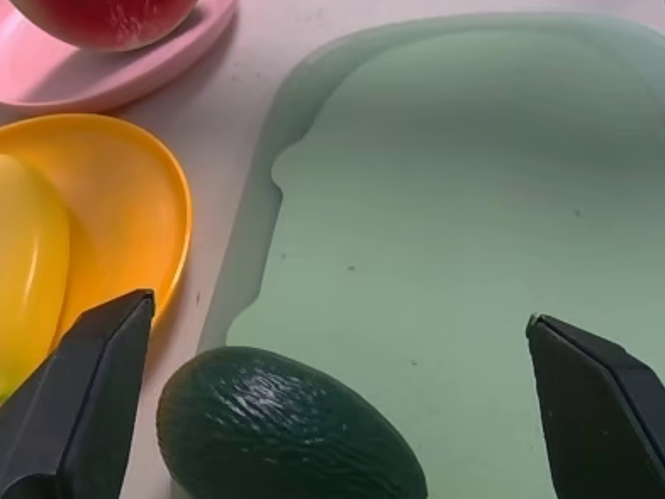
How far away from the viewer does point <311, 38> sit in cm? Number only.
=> 40.8
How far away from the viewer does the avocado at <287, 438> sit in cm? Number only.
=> 19.6
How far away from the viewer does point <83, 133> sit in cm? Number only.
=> 36.8
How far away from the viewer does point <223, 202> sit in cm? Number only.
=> 33.8
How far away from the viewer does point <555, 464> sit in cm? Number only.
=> 11.5
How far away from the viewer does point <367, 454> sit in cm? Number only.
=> 20.3
